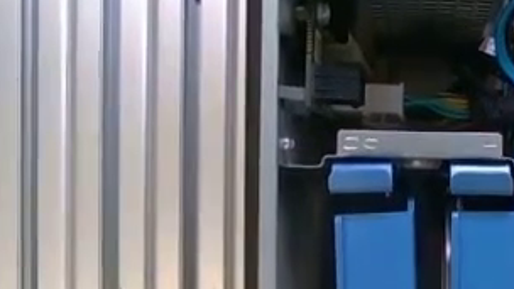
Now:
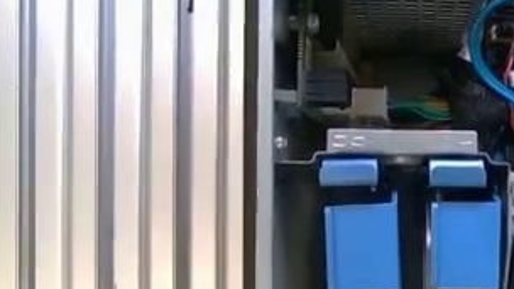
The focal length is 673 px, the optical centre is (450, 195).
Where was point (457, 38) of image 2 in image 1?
[478, 30]
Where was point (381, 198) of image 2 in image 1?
[396, 206]
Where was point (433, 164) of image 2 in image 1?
[454, 170]
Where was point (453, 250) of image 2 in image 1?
[476, 264]
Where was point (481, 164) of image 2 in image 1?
[507, 170]
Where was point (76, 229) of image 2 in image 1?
[80, 229]
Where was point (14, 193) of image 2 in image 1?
[15, 191]
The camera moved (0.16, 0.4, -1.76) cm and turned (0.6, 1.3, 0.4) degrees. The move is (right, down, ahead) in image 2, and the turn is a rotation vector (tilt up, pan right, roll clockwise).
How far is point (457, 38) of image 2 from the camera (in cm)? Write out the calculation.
In image 1: (478, 30)
Lens distortion: small
Without the rotation = (478, 30) rotated by (-0.6, -1.3, -0.4) degrees = (462, 37)
Disparity in x = 462 - 457 = 5 px, too small to triangulate
Estimated depth ≈ 29.3 cm
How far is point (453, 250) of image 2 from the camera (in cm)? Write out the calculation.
In image 1: (476, 264)
Lens distortion: small
Without the rotation = (476, 264) rotated by (-0.6, -1.3, -0.4) degrees = (461, 271)
Disparity in y = 271 - 250 = 21 px
Pixels from centre = 271 - 195 = 76 px
Depth = (focal length × move down - pixels from centre × move ahead) / disparity = (673 × 0.4 - 76 × (-1.76)) / 21 = (269.2 - (-133.76)) / 21 = 402.96 / 21 = 19.2 cm
